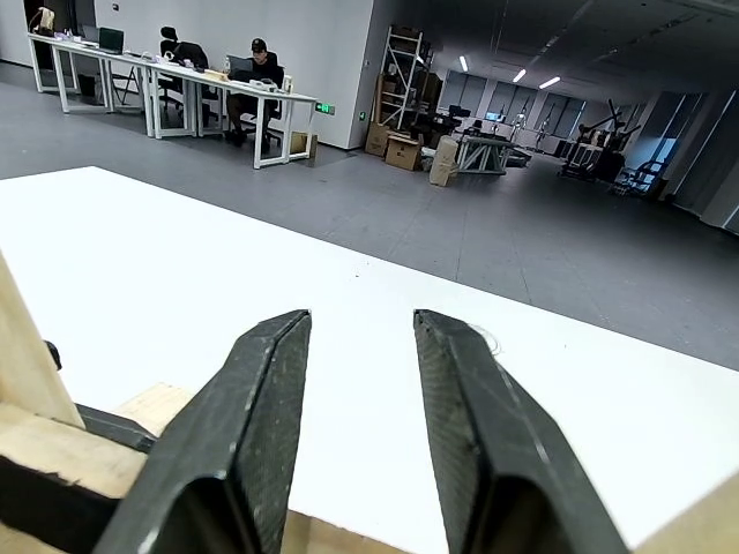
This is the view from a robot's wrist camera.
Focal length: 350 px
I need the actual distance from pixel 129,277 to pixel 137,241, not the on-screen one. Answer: Somewhere around 0.088 m.
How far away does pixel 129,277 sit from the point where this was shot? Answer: Estimated at 0.363 m.
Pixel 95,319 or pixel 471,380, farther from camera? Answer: Pixel 95,319 is the farther one.
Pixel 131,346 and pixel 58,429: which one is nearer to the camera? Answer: pixel 58,429
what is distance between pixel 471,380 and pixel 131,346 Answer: They're about 0.303 m apart.
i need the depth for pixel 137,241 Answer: I'd estimate 0.429 m.
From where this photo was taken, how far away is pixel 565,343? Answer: I'd say 0.422 m.
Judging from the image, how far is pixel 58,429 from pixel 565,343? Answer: ~0.463 m
